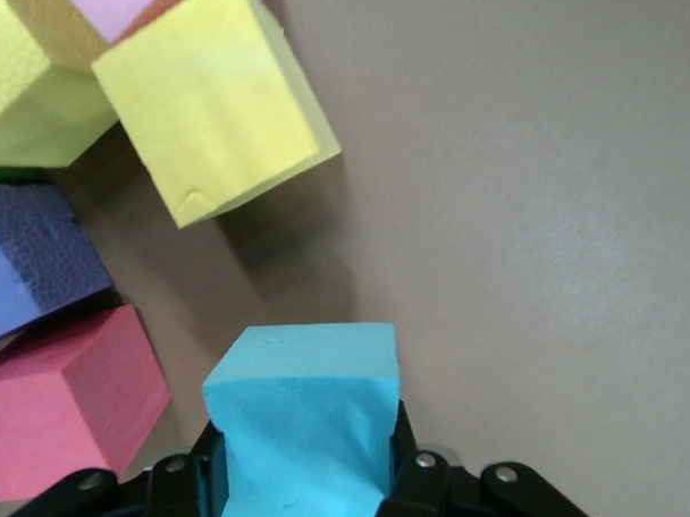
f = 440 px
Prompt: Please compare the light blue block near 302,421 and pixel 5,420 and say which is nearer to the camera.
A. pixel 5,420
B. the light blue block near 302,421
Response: B.

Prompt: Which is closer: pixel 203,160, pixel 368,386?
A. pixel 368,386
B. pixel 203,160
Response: A.

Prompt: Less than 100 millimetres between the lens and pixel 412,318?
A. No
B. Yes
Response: A.

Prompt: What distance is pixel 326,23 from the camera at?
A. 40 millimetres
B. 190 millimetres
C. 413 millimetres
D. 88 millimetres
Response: B.

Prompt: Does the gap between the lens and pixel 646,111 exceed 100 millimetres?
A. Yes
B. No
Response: A.

